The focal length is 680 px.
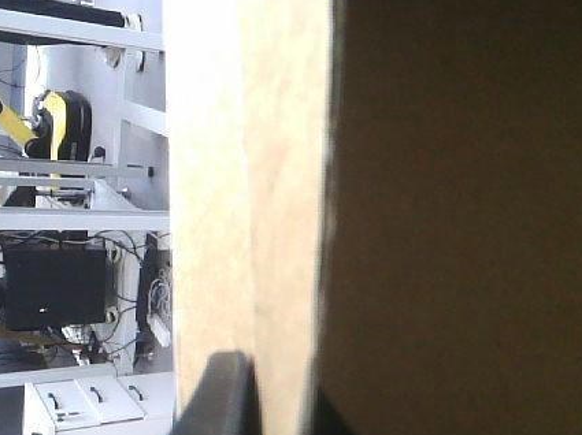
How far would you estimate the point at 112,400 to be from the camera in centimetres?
242.2

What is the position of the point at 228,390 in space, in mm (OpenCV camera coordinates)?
(-9, 26, 100)

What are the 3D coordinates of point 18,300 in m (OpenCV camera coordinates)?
(-1.153, 0.351, 2.816)

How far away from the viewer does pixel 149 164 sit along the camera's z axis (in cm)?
293.9

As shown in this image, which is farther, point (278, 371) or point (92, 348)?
point (92, 348)

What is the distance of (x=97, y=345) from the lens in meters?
3.11

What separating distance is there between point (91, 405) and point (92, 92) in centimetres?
171.9

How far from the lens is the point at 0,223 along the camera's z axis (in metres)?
1.84

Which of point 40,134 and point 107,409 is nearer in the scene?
point 107,409

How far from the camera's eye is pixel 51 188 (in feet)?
10.57

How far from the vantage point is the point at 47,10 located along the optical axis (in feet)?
8.33

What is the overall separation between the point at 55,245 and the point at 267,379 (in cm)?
300.4

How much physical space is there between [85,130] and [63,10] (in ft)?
3.29

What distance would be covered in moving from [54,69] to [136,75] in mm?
1334

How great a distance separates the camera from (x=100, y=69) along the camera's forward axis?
331.7cm

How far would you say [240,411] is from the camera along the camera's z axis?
0.09 m

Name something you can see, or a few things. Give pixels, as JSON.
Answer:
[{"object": "board", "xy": [285, 136]}]
